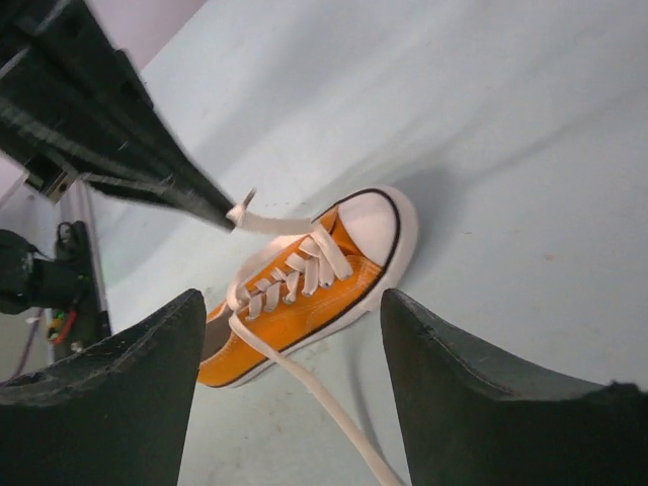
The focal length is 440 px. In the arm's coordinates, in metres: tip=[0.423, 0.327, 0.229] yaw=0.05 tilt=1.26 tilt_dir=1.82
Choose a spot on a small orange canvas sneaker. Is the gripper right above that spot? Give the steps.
Small orange canvas sneaker: pixel (312, 282)
Where the gripper would land: (450, 344)
Error right in the image ≈ -0.087 m
Error up in the image ≈ 0.047 m
Image right, in the arm's axes = (cos(yaw), sin(yaw)) = (cos(0.05), sin(0.05)) = (0.999, 0.050)
Image up, in the arm's axes = (-sin(yaw), cos(yaw)) = (-0.050, 0.999)
Move = error right × image right + error up × image up = -0.087 × (0.999, 0.050) + 0.047 × (-0.050, 0.999) = (-0.089, 0.043) m
Target = tip + move = (0.423, 0.327) + (-0.089, 0.043) = (0.334, 0.370) m
Length of the move = √((-0.089)² + 0.043²) = 0.099 m
Lined up (within 0.02 m)? 0.099 ≥ 0.02, so no
